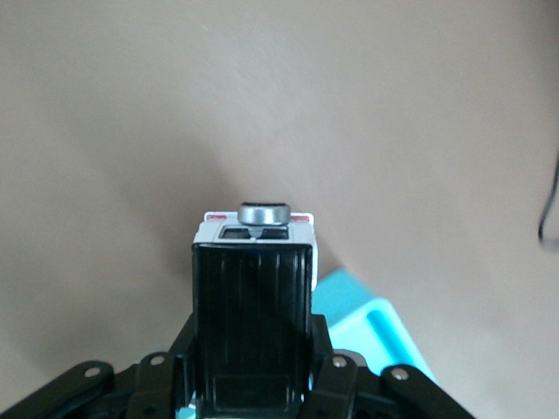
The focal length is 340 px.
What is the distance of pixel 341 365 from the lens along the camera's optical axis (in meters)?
0.113

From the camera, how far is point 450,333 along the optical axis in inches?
16.75

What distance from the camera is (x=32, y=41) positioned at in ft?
0.981

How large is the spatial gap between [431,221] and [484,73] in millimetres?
169

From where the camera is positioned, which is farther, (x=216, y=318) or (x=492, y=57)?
(x=492, y=57)

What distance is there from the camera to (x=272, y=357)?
12.7 centimetres

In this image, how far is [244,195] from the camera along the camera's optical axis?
35.3 centimetres

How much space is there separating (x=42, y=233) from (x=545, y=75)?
1.835 ft

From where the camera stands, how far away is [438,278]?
1.332 feet

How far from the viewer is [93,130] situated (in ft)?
1.054

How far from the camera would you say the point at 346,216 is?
14.72 inches

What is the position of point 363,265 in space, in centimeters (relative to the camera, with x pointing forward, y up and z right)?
(38.9, -6.3, 9.5)

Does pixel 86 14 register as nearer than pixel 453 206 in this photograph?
Yes

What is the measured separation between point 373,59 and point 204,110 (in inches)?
7.01

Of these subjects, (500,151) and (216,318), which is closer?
(216,318)

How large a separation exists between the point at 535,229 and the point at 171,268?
17.09 inches

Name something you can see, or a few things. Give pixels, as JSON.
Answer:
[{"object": "bin", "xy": [370, 319]}]

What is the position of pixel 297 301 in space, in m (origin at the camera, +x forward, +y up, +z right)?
(0.123, -0.033, 0.006)
